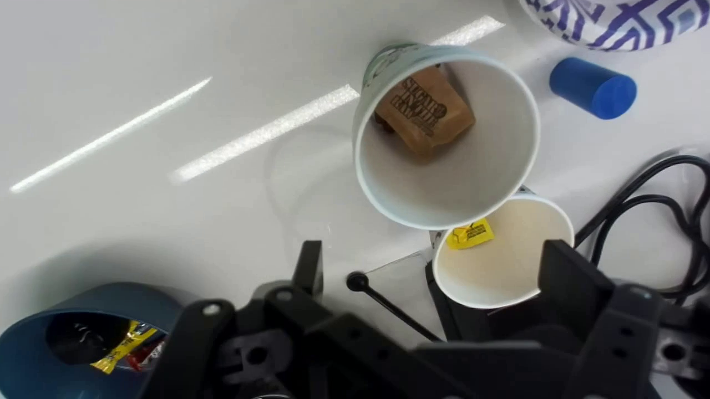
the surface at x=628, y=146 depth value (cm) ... 34
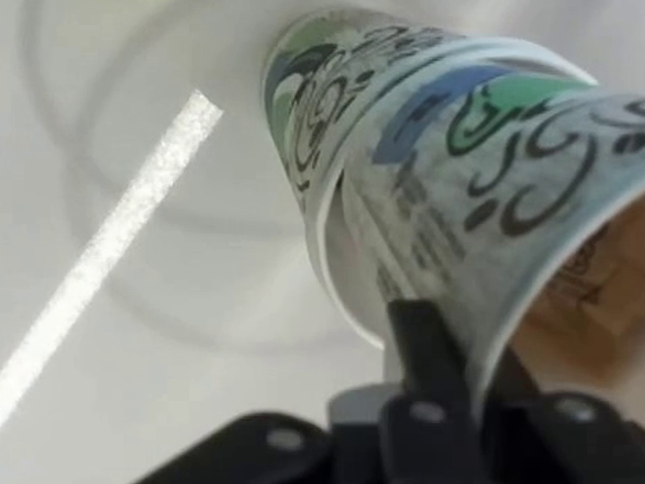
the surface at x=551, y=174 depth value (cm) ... 15
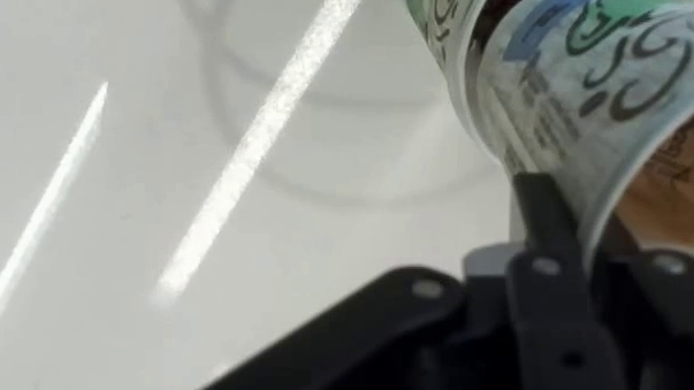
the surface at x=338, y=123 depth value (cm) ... 38
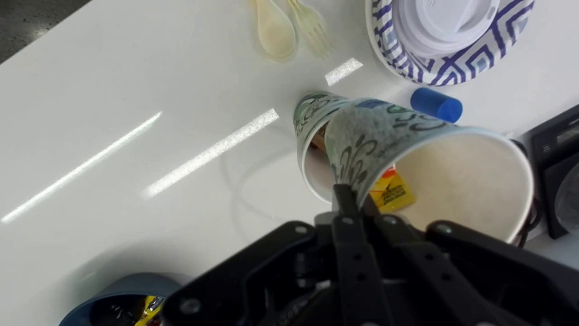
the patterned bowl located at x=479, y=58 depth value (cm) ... 33
